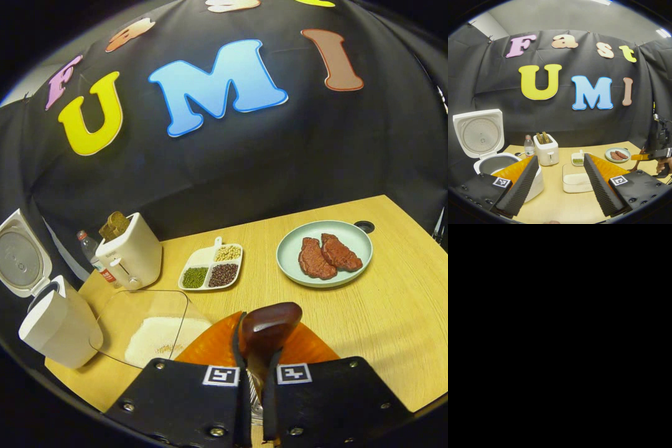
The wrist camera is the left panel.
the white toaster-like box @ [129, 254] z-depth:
42 centimetres
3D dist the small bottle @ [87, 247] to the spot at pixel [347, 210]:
70 centimetres
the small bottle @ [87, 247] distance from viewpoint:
46 centimetres
